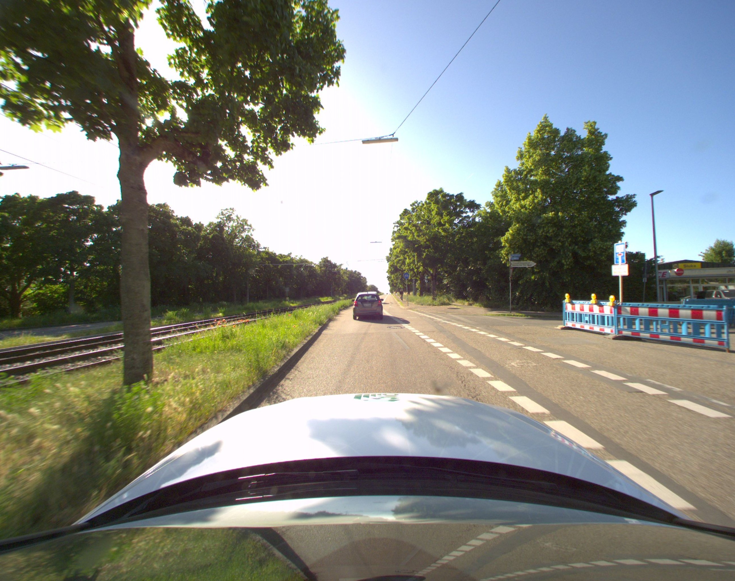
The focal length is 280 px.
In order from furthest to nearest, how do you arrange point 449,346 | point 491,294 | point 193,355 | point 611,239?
point 491,294 → point 611,239 → point 449,346 → point 193,355

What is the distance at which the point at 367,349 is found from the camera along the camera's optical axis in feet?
23.1

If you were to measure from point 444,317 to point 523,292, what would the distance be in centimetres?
778

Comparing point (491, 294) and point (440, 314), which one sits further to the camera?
point (491, 294)

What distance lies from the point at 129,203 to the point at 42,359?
7157mm

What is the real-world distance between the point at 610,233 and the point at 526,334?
550 inches

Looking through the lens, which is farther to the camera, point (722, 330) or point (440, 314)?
point (440, 314)

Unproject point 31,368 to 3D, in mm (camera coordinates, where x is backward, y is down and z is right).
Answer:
(-6224, 1778, -7710)

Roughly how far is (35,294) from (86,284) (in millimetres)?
4041

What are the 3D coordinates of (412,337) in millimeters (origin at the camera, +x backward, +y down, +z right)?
(-8855, 1532, 1284)

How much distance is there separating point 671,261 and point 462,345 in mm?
39149

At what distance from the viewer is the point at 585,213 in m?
17.0

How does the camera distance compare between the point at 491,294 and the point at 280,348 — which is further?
the point at 491,294

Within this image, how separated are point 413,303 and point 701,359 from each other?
81.8 feet

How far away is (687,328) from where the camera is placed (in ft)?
33.0

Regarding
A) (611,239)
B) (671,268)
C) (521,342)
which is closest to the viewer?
(521,342)

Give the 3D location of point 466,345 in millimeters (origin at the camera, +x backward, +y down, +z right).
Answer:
(-7340, 1497, 2492)

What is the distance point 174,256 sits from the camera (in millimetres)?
30325

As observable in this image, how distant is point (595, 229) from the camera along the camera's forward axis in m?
17.8

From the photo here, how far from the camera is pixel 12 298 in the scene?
93.4 ft

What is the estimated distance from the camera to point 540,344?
751 centimetres

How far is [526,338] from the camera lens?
27.4 feet

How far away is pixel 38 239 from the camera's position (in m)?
21.0
